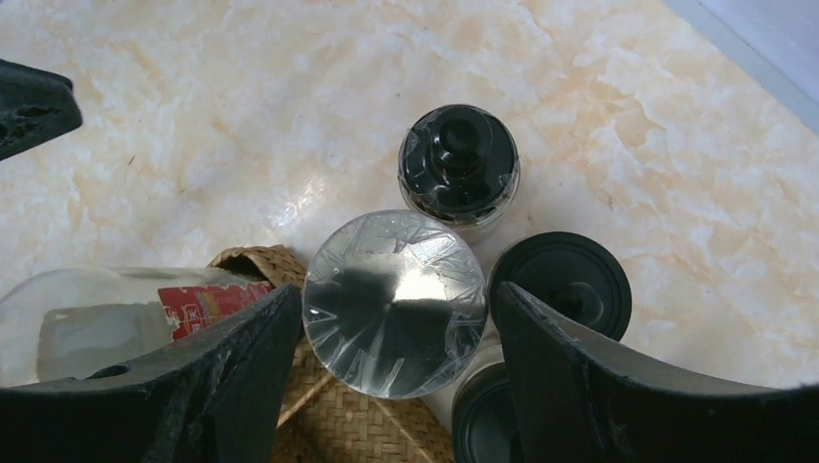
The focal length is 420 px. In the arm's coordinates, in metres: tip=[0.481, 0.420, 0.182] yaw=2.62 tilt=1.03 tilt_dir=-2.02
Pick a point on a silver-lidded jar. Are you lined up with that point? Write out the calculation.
Silver-lidded jar: at (396, 311)
Going straight down, the gripper lands at: (399, 291)
Error right in the image: about -0.002 m
Error up in the image: about -0.007 m
Image right, in the arm's axes = (cos(yaw), sin(yaw)) = (cos(2.62), sin(2.62)) = (-0.867, 0.498)
Image up, in the arm's axes = (-sin(yaw), cos(yaw)) = (-0.498, -0.867)
Move = error right * image right + error up * image up = -0.002 * (-0.867, 0.498) + (-0.007) * (-0.498, -0.867) = (0.005, 0.005) m
Goal = tip + move = (0.481, 0.420) + (0.005, 0.005) = (0.486, 0.425) m
Distance to move = sqrt(0.005^2 + 0.005^2) = 0.007 m
Lined up (within 0.02 m)? 0.007 < 0.02, so yes
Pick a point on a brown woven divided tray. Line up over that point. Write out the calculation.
Brown woven divided tray: at (342, 426)
Going straight down, the gripper lands at: (399, 291)
Error right in the image: about -0.061 m
Error up in the image: about -0.094 m
Image right, in the arm's axes = (cos(yaw), sin(yaw)) = (cos(2.62), sin(2.62)) = (-0.867, 0.498)
Image up, in the arm's axes = (-sin(yaw), cos(yaw)) = (-0.498, -0.867)
Move = error right * image right + error up * image up = -0.061 * (-0.867, 0.498) + (-0.094) * (-0.498, -0.867) = (0.100, 0.051) m
Goal = tip + move = (0.481, 0.420) + (0.100, 0.051) = (0.581, 0.471) m
Distance to move = sqrt(0.100^2 + 0.051^2) = 0.112 m
Lined up before the move (within 0.02 m)? 0.112 >= 0.02, so no
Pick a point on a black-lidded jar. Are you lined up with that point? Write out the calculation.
Black-lidded jar: at (459, 164)
Going straight down, the gripper lands at: (399, 291)
Error right in the image: about 0.022 m
Error up in the image: about 0.054 m
Image right, in the arm's axes = (cos(yaw), sin(yaw)) = (cos(2.62), sin(2.62)) = (-0.867, 0.498)
Image up, in the arm's axes = (-sin(yaw), cos(yaw)) = (-0.498, -0.867)
Move = error right * image right + error up * image up = 0.022 * (-0.867, 0.498) + 0.054 * (-0.498, -0.867) = (-0.046, -0.036) m
Goal = tip + move = (0.481, 0.420) + (-0.046, -0.036) = (0.435, 0.384) m
Distance to move = sqrt((-0.046)^2 + (-0.036)^2) = 0.058 m
Lined up (within 0.02 m)? 0.058 >= 0.02, so no
